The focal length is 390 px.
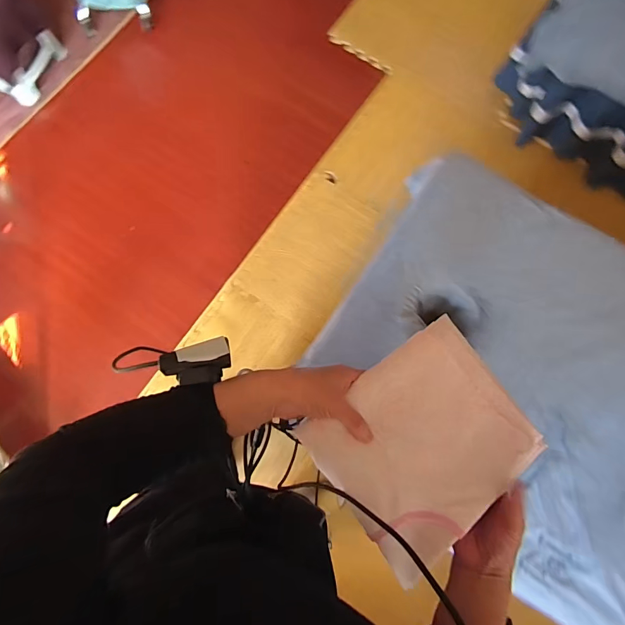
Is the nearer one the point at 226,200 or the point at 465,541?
the point at 465,541

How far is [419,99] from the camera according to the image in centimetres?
154.1

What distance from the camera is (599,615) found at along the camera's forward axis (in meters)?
0.66

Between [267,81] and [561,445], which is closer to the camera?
[561,445]

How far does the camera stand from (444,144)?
5.079 ft

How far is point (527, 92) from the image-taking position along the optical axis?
1325mm

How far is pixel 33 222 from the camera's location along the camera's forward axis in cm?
148.2

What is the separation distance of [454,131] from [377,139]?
0.986 ft

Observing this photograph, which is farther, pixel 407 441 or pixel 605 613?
pixel 605 613

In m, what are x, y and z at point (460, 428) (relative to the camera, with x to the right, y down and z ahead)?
(0.171, 0.135, 0.451)

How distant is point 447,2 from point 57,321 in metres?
1.92

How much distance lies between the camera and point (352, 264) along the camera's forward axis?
1495 mm

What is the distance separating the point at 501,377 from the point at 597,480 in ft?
0.77

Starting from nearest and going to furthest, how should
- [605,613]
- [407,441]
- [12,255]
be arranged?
[407,441]
[605,613]
[12,255]

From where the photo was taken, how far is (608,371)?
2.471ft

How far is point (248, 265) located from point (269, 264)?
0.08 metres

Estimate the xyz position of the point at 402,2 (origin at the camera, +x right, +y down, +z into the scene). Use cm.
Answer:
(35.8, -123.1, 154.7)

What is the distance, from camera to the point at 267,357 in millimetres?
1363

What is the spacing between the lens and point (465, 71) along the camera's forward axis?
1459mm

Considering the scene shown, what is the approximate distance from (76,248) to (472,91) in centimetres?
159.8

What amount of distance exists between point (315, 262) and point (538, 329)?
2.830 feet

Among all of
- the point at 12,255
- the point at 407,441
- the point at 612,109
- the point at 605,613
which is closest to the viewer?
the point at 407,441

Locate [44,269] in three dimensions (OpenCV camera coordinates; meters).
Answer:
(-0.980, -0.156, 1.423)
